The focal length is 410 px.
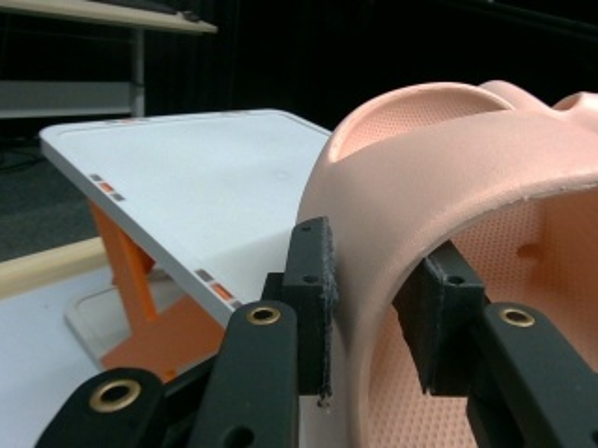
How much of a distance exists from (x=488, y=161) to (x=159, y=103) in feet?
8.260

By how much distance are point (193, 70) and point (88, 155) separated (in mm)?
2344

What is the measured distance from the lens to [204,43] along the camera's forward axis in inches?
91.92

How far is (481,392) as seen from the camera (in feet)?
0.231

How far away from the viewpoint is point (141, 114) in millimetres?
2068

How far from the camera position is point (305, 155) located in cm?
35.3

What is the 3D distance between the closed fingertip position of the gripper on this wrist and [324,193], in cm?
2.8

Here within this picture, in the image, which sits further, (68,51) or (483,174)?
(68,51)

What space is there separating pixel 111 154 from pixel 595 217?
0.909 feet

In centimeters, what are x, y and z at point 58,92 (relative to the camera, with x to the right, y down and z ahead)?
(-103.5, -57.1, 182.9)

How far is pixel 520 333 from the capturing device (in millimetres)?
64

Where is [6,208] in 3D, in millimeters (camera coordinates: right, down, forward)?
(-1108, -60, 1620)

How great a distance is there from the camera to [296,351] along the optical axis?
62 millimetres

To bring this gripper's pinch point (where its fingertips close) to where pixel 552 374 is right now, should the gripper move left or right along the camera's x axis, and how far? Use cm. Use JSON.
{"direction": "right", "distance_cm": 1.7}

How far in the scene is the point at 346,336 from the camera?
8.5cm

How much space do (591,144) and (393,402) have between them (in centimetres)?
8.2

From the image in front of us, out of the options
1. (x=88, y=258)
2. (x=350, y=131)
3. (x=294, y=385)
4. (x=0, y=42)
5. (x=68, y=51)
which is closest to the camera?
(x=294, y=385)

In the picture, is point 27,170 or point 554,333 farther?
point 27,170

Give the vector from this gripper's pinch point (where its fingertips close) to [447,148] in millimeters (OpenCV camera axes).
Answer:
(18, -26, -16)

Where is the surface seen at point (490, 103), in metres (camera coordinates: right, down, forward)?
(0.086, -0.054, 0.175)

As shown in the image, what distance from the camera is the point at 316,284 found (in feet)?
0.249

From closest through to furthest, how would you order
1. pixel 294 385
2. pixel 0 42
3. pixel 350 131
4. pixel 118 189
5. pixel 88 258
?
1. pixel 294 385
2. pixel 350 131
3. pixel 118 189
4. pixel 88 258
5. pixel 0 42

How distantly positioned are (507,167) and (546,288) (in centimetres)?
11.6

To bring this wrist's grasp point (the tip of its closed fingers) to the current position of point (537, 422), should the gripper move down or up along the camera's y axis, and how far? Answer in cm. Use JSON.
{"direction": "down", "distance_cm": 1.8}

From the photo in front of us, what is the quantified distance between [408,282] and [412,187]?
0.021 meters

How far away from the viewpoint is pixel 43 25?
1.744 m

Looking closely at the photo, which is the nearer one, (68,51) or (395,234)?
(395,234)
